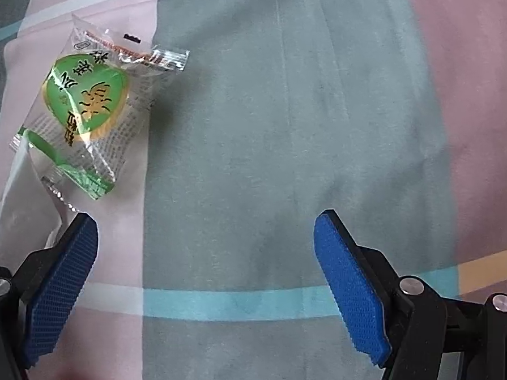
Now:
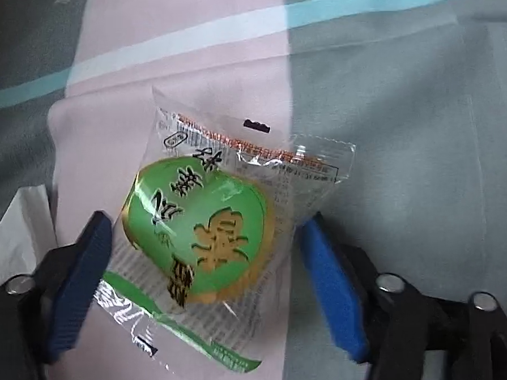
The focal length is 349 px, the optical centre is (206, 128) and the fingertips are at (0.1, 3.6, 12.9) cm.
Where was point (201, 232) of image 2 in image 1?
[85, 95]
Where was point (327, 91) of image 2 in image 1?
[179, 17]
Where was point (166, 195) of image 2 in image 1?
[69, 74]
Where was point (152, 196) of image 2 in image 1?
[61, 75]
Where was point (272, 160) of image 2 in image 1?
[139, 59]
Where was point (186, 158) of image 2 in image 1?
[85, 54]
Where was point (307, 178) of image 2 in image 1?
[158, 69]
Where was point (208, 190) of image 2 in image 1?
[95, 73]
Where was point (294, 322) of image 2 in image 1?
[150, 164]
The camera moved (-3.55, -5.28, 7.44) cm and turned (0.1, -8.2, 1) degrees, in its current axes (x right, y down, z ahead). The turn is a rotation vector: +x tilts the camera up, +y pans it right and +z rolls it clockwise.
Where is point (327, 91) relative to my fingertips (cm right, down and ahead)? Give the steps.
Match in image 1: (179, 17)
Lens distortion: small
Without the rotation = (179, 17) rotated by (-0.1, 8.2, -1) degrees = (227, 18)
Parallax in x = 227 - 327 = -100 px
Pixels from centre = 227 - 206 = 21 px
Depth = (focal length · move right - pixels from centre · move ahead) / parallax = (349 · (-3.55) - 21 · 7.44) / (-100) = (-1238.95 - 156.24) / (-100) = -1395.19 / (-100) = 14.0 cm
Right of the camera ≈ 5.1 cm
Down from the camera ≈ -1.6 cm
Offset = (right, down, depth) - fingertips = (5.1, -1.6, 14.0) - (0.1, 3.6, 12.9) = (5.0, -5.2, 1.1) cm
Would closing now pinch that exact spot? no
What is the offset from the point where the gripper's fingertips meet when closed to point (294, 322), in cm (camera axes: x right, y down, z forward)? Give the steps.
Match in image 1: (150, 164)
Lens distortion: too large to triangulate
Depth ≈ 11.2 cm
Right of the camera ≈ 3.3 cm
Down from the camera ≈ 7.2 cm
Offset = (right, down, depth) - fingertips = (3.3, 7.2, 11.2) - (0.1, 3.6, 12.9) = (3.2, 3.6, -1.7) cm
Would closing now pinch that exact spot? no
